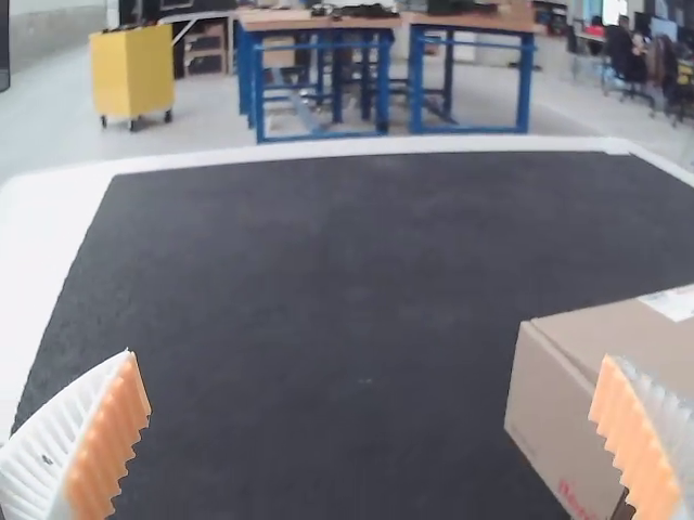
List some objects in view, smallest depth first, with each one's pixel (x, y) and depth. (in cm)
1. brown cardboard box: [557, 360]; 32.7 cm
2. blue metal workbench: [258, 86]; 312.1 cm
3. blue metal workbench: [431, 112]; 421.2 cm
4. yellow rolling cabinet: [132, 68]; 427.9 cm
5. computer monitor: [658, 26]; 586.2 cm
6. computer monitor: [642, 21]; 599.6 cm
7. black office chair: [629, 68]; 600.4 cm

